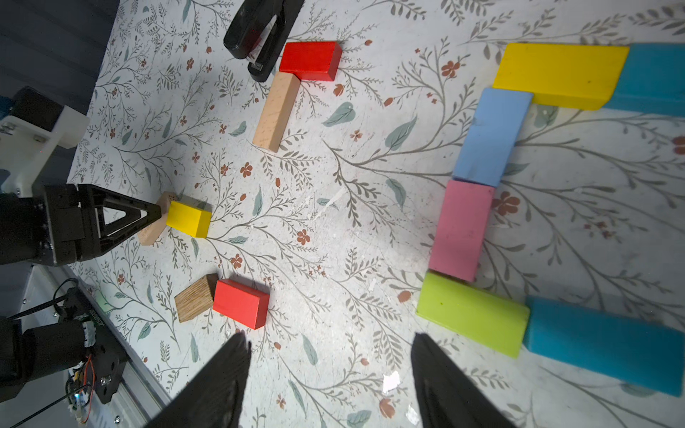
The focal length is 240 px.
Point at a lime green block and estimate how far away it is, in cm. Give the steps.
Pixel: (488, 318)
Opposite edges: (464, 335), (481, 290)
Apparent size = √((481 − 464)² + (335 − 290)²) = 48 px
Physical size ≈ 3.0 cm
Distance from the camera = focal length × physical size / apparent size = 240 × 3.0 / 48 = 15.0 cm
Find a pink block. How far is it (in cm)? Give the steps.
Pixel: (467, 202)
Opposite edges: (450, 275), (472, 183)
Apparent size = √((472 − 450)² + (275 − 183)²) = 95 px
Physical size ≈ 6.0 cm
Distance from the camera = focal length × physical size / apparent size = 240 × 6.0 / 95 = 15.2 cm
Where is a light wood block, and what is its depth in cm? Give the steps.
Pixel: (282, 97)
Opposite edges: (264, 106), (289, 115)
Apparent size = √((289 − 264)² + (115 − 106)²) = 27 px
Physical size ≈ 2.8 cm
Distance from the camera = focal length × physical size / apparent size = 240 × 2.8 / 27 = 24.9 cm
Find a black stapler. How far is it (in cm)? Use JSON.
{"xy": [241, 24], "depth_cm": 23.6}
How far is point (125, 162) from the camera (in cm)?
38.9
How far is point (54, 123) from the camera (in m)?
0.206
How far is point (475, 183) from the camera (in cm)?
16.2
